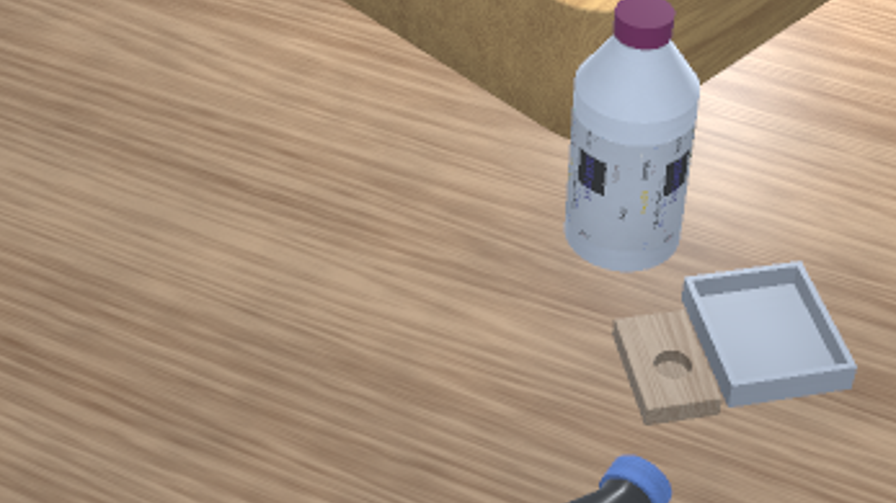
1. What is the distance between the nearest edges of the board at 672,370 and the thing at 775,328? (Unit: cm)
~0.5 centimetres
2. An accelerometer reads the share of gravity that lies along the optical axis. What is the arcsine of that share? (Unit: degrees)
~44 degrees
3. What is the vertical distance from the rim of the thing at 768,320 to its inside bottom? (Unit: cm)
~1.3 centimetres
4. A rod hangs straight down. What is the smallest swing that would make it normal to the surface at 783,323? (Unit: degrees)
~0 degrees
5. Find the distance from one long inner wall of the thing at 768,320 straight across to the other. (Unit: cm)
~5.9 centimetres
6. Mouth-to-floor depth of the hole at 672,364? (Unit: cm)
~0.8 centimetres
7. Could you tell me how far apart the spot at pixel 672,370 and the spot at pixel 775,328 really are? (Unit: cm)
~6.4 centimetres
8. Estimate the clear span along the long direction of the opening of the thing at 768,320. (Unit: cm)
~7.0 centimetres
